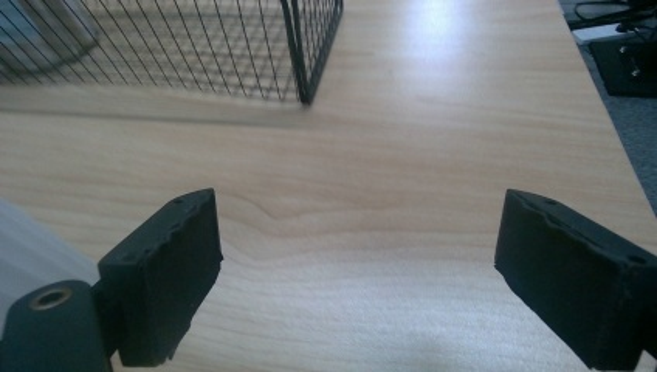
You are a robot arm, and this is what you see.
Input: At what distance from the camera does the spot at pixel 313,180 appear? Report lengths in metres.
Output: 0.20 metres
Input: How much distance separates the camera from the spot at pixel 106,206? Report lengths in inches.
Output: 8 inches
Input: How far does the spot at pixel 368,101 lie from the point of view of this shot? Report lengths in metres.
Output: 0.24 metres
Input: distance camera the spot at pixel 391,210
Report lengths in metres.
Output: 0.18 metres
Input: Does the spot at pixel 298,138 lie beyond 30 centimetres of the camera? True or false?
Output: False
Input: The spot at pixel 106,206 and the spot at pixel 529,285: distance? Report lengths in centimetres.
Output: 22 centimetres
